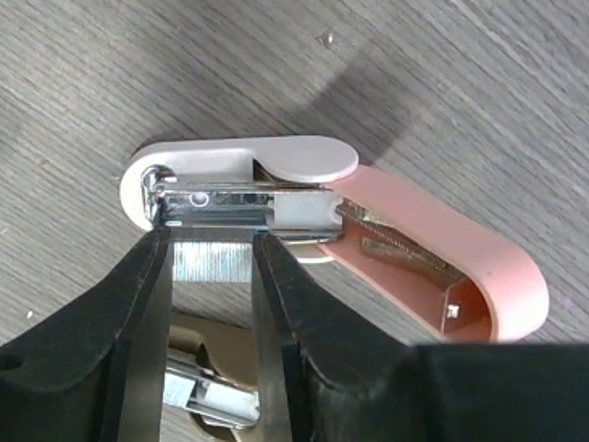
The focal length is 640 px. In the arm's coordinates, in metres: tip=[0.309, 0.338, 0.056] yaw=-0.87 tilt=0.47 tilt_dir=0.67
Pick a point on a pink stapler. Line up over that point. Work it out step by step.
Pink stapler: at (457, 275)
Going straight down, the gripper lands at: (211, 203)
Offset right in the picture ~ 0.055 m
Offset up in the picture ~ -0.003 m
Picture right, in the arm's axes = (cos(yaw), sin(yaw)) = (cos(-0.87), sin(-0.87)) = (0.645, -0.764)
Picture up, in the arm's axes = (-sin(yaw), cos(yaw)) = (0.764, 0.645)
Move = offset right * picture right + offset up * picture up = 0.055 * (0.645, -0.764) + (-0.003) * (0.764, 0.645) = (0.033, -0.044) m
New position = tip + move = (0.309, 0.338) + (0.033, -0.044) = (0.342, 0.294) m
Distance to move = sqrt(0.033**2 + (-0.044)**2) = 0.055 m
Already lined up (within 0.02 m)? 0.055 >= 0.02, so no
